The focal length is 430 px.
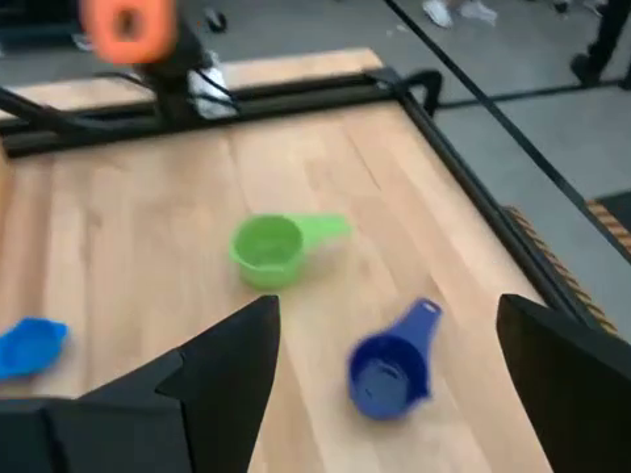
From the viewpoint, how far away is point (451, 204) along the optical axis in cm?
57.0

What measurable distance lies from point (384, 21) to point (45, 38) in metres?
1.930

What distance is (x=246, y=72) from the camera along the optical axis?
2.480ft

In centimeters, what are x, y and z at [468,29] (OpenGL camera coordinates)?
(100.2, 135.2, -271.5)

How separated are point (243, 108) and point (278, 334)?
0.616 meters

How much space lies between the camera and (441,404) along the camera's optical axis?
0.402 metres

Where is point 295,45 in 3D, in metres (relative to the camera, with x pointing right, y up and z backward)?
(-0.114, 1.108, -2.486)

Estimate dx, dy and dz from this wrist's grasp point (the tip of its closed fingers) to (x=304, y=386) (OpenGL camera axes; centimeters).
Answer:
(-2.9, -12.6, -30.5)

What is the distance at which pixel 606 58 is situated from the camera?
2258 millimetres

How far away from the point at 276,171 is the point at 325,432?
0.353 meters

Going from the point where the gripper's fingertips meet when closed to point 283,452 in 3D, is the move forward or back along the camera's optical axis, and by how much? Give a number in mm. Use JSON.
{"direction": "forward", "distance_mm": 268}

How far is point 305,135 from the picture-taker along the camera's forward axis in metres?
0.658

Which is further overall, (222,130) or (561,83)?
(561,83)

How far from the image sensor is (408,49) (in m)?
2.512

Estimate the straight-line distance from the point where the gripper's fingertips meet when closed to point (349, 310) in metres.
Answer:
0.365

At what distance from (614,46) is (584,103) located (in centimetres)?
39.8

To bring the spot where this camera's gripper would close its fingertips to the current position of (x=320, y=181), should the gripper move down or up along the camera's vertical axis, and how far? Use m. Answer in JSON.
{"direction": "up", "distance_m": 0.095}

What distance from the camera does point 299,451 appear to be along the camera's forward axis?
0.377 meters

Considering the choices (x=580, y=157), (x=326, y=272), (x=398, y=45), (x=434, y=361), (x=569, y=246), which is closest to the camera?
(x=434, y=361)

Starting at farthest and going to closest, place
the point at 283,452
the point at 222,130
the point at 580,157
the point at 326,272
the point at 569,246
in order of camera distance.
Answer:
the point at 580,157, the point at 569,246, the point at 222,130, the point at 326,272, the point at 283,452

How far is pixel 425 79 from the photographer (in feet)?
2.329

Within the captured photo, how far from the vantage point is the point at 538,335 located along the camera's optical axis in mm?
83

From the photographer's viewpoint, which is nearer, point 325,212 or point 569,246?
point 325,212

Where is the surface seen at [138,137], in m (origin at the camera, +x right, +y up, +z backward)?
(-0.256, 0.144, -0.639)

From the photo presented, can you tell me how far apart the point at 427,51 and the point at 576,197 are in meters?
1.293

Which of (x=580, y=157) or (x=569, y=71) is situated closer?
(x=580, y=157)

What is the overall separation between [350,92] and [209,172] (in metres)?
0.275
